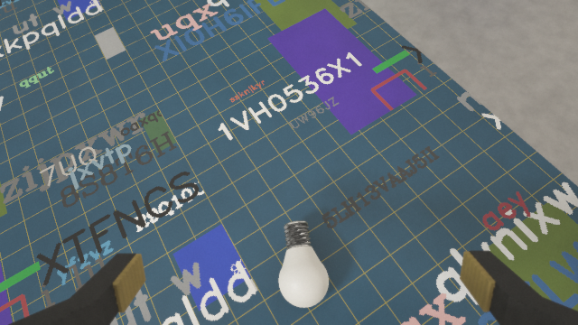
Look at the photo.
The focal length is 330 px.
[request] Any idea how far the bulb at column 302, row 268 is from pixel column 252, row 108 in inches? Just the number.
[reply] 4.8
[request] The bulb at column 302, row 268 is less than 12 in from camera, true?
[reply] Yep
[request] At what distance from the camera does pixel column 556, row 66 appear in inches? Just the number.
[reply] 45.2
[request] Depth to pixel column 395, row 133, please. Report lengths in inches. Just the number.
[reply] 8.7
